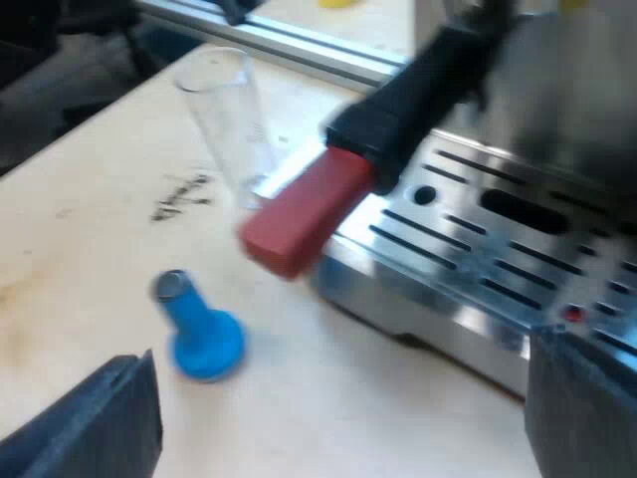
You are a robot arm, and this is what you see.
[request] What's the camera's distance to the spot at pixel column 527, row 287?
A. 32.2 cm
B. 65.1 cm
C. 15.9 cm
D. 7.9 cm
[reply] A
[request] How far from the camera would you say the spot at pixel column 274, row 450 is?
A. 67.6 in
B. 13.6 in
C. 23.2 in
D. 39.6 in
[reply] B
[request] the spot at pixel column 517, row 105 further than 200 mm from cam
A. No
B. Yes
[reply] B
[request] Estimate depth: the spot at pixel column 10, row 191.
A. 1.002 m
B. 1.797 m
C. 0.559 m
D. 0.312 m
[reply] C
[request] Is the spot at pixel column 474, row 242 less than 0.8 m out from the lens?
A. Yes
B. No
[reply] A
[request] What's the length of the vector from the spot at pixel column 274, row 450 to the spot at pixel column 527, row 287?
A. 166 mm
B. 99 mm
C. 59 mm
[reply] A
